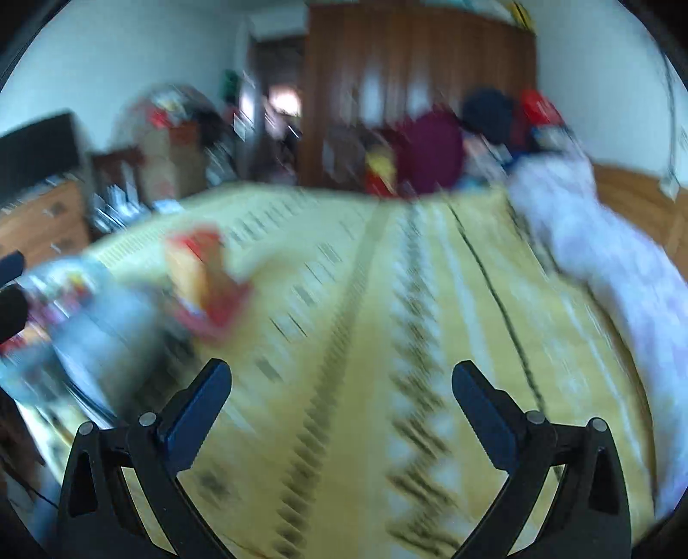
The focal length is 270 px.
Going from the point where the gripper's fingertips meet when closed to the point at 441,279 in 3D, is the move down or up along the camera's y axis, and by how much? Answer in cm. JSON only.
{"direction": "up", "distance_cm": 5.2}

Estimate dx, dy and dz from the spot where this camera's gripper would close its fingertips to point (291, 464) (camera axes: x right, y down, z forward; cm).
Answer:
(-5.5, 15.0, 9.7)

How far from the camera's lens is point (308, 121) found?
1.817 m

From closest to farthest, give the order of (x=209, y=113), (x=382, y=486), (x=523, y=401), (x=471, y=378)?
(x=471, y=378), (x=382, y=486), (x=523, y=401), (x=209, y=113)

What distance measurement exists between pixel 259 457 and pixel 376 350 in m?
0.233

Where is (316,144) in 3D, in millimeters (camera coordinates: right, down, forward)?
(-212, -1132, 1891)

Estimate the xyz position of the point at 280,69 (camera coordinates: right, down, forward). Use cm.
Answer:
(-58.5, -202.1, 179.8)

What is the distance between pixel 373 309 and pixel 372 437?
25.3 cm

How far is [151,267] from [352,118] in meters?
1.823

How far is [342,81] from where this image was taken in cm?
159.3

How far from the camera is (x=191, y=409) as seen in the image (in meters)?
0.069

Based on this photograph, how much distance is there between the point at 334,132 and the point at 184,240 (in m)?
1.834

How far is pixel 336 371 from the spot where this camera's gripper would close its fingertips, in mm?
238

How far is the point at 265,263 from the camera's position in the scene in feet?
1.939

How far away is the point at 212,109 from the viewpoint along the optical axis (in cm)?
176.9

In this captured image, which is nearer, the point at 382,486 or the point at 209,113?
the point at 382,486

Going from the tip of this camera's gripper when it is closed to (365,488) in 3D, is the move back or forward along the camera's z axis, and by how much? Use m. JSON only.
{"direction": "forward", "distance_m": 0.077}

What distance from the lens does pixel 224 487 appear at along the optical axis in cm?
18.5

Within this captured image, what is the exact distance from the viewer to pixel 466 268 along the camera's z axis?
635mm

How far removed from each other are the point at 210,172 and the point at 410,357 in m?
2.007

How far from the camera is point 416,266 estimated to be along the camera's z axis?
0.631 m

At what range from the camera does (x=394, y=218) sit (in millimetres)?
958

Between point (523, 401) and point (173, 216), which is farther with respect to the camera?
point (173, 216)

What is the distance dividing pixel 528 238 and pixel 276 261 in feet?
2.779

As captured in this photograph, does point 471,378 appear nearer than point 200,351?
Yes

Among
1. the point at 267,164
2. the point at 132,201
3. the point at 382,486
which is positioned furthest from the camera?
the point at 267,164

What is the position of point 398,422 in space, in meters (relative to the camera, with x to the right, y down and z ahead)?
(0.066, 0.163, 0.282)
